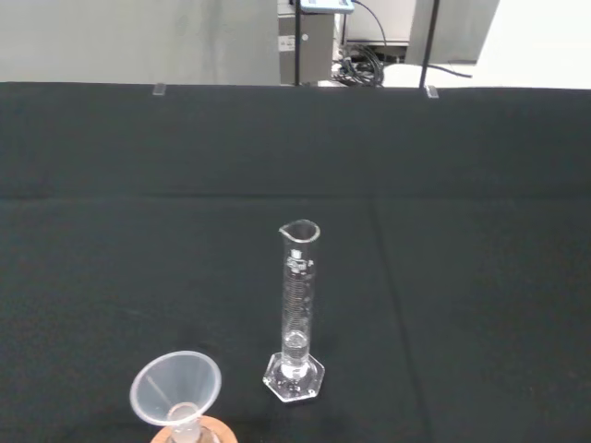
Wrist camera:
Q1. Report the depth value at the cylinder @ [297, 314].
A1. about 19.4 inches

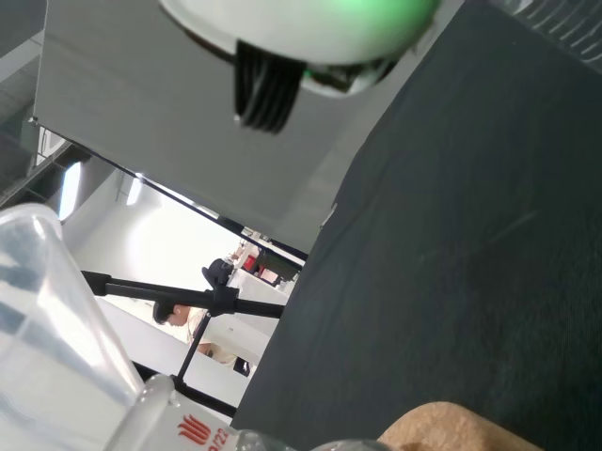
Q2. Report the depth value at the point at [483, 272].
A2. about 9.0 inches

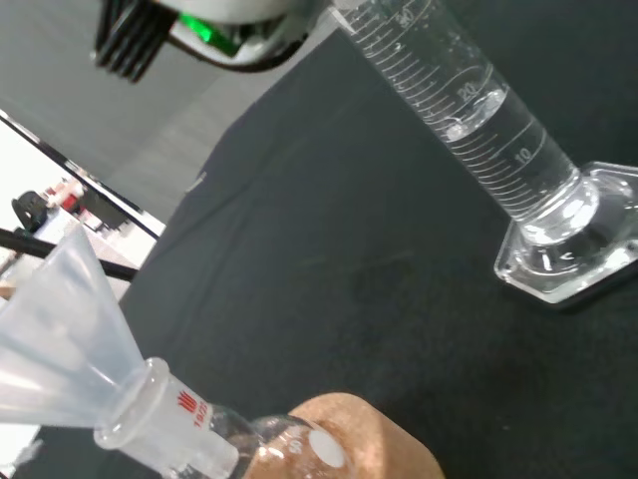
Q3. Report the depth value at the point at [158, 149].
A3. about 76.9 inches

